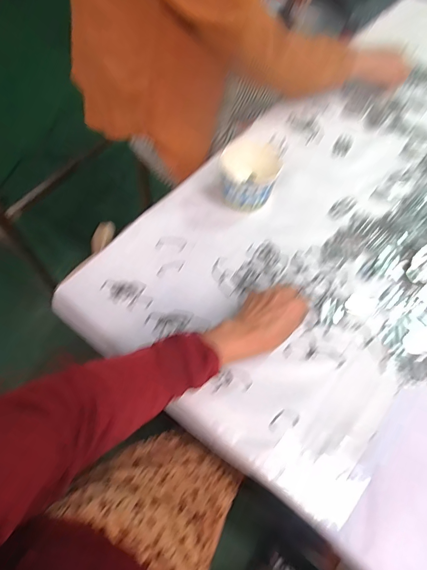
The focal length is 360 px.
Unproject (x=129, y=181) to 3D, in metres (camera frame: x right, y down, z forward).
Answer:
(-0.417, -0.513, 1.794)

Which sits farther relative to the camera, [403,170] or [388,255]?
[403,170]

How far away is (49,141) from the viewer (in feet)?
5.739

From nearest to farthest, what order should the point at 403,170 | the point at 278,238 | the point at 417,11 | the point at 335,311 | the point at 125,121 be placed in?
the point at 335,311
the point at 278,238
the point at 403,170
the point at 125,121
the point at 417,11

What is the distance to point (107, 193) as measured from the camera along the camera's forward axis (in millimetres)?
1775

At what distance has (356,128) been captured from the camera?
0.722m

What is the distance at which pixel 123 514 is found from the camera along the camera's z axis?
0.419 m

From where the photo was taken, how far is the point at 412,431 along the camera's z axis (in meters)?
0.449

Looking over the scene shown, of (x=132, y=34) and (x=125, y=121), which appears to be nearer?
(x=132, y=34)

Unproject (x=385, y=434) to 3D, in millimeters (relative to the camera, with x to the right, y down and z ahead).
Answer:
(210, 183, 444)

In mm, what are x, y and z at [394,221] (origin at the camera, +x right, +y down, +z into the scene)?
(299, -105, 601)

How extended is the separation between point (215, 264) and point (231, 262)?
0.082ft

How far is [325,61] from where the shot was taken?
2.160 ft

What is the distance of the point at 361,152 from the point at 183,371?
1.840ft

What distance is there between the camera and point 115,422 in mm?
358

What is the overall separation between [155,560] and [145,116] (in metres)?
0.719

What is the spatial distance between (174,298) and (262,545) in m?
0.885

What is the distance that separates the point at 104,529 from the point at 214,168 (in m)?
0.530

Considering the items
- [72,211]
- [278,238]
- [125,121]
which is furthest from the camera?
[72,211]

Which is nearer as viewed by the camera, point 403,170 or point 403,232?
point 403,232

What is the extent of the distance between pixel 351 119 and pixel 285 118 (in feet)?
0.447

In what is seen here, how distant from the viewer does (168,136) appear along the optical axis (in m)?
0.742

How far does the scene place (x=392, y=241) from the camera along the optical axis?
0.576m
